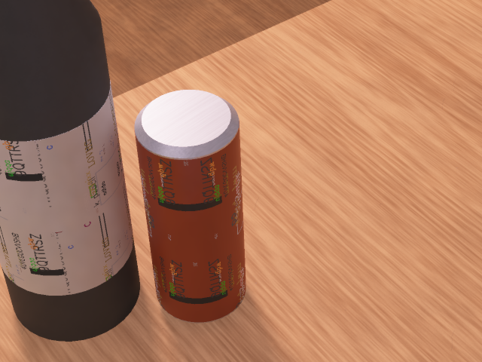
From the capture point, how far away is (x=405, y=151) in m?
0.68

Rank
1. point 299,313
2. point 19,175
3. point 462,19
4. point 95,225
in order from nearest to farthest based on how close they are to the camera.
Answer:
point 19,175, point 95,225, point 299,313, point 462,19

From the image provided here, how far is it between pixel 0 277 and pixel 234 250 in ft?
0.51

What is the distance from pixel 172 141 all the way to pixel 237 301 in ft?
0.42

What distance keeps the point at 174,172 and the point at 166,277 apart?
0.08 m

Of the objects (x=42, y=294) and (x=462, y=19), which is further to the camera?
(x=462, y=19)

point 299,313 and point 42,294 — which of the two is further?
point 299,313

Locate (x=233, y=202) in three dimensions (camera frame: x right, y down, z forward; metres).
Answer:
(-0.004, 0.011, 0.526)

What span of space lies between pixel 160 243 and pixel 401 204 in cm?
18.1

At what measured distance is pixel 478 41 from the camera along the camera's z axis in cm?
77.3

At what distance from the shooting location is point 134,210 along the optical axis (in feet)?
2.13

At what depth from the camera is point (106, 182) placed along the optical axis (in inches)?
20.24

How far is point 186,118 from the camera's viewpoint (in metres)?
0.51

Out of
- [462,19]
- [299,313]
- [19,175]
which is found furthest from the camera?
[462,19]

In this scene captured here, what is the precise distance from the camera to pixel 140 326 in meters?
0.58

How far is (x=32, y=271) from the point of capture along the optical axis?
0.54 metres

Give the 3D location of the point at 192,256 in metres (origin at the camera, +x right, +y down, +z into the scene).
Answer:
(-0.026, 0.040, 0.537)

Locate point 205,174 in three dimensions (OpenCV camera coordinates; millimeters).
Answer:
(-18, -3, 498)

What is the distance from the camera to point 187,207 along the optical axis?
0.51m

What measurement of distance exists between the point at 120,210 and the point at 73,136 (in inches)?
2.83

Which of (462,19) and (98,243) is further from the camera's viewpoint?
(462,19)

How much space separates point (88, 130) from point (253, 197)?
0.630 ft

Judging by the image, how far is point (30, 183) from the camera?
489mm
